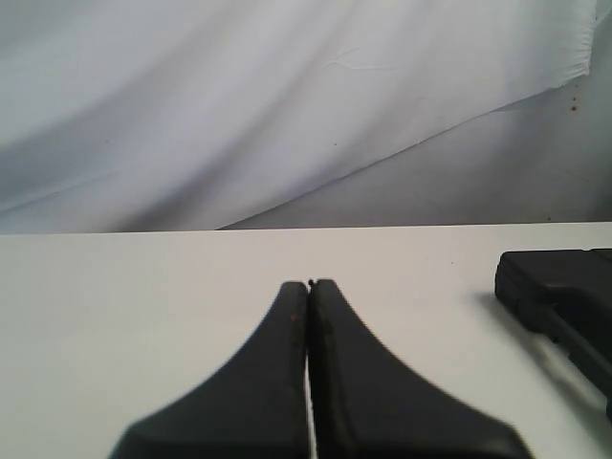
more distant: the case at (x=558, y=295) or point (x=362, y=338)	case at (x=558, y=295)
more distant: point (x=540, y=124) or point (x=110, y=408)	point (x=540, y=124)
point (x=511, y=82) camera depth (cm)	98
